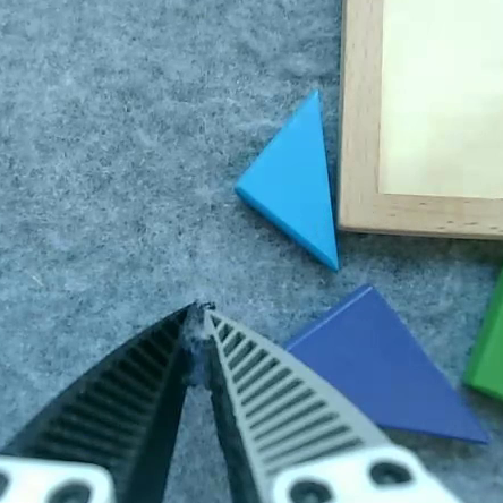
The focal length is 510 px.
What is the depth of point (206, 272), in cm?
13.6
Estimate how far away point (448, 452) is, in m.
0.12
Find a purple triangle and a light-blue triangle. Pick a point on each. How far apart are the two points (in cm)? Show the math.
Purple triangle: pixel (359, 347), depth ≈ 12.0 cm
Light-blue triangle: pixel (284, 185), depth ≈ 12.7 cm
Offset across the image ≈ 4.2 cm
Depth offset = 12.7 − 12.0 = 0.7 cm
Total distance = √(offset across the image² + depth offset²) = √(4.2² + 0.7²) = 4.3 cm
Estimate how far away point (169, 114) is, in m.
0.14
